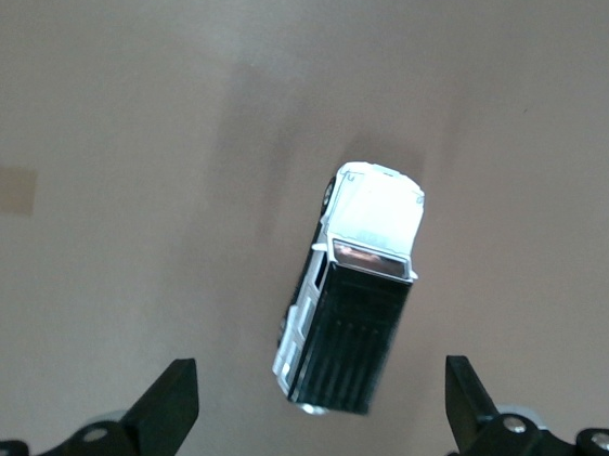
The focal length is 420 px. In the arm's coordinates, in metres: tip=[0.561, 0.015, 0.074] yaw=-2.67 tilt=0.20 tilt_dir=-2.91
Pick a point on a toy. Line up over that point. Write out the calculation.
Toy: at (352, 296)
Where the gripper would land: (313, 327)
Gap right in the image ≈ 0.019 m
Gap up in the image ≈ 0.014 m
Image right, in the arm's axes = (cos(yaw), sin(yaw)) = (cos(-2.67), sin(-2.67)) = (-0.891, -0.454)
Image up, in the arm's axes = (-sin(yaw), cos(yaw)) = (0.454, -0.891)
Move = gap right × image right + gap up × image up = 0.019 × (-0.891, -0.454) + 0.014 × (0.454, -0.891) = (-0.011, -0.021) m
Target = tip + move = (0.561, 0.015) + (-0.011, -0.021) = (0.550, -0.006) m
Length of the move = √((-0.011)² + (-0.021)²) = 0.024 m
Already lined up (within 0.02 m)? 0.024 ≥ 0.02, so no
